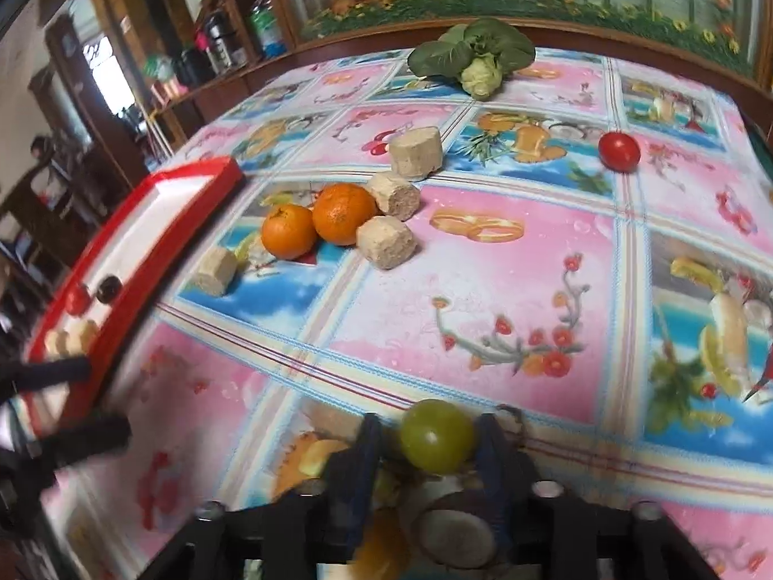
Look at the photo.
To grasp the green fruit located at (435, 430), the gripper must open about 26 millimetres.
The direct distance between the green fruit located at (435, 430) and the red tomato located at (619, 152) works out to 214 millimetres.
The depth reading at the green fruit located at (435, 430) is 108 millimetres.
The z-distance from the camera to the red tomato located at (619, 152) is 183 millimetres.
